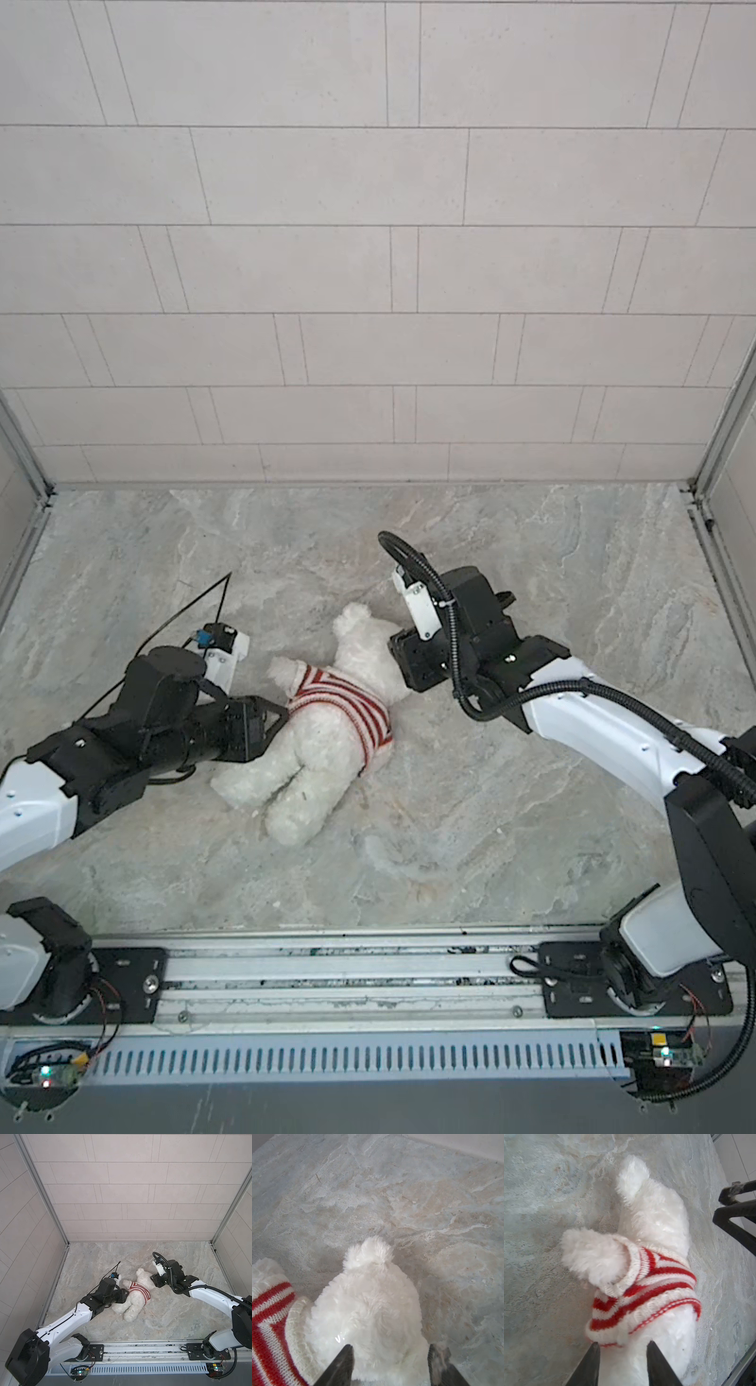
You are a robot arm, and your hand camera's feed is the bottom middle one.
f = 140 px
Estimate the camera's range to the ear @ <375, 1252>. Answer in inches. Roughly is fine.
7 inches
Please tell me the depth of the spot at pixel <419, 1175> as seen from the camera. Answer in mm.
335 millimeters
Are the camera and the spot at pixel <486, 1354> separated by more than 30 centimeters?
No
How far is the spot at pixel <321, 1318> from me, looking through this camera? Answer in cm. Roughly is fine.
14 centimeters
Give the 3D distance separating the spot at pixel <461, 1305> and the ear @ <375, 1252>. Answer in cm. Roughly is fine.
16 centimeters
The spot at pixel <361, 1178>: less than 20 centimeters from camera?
No
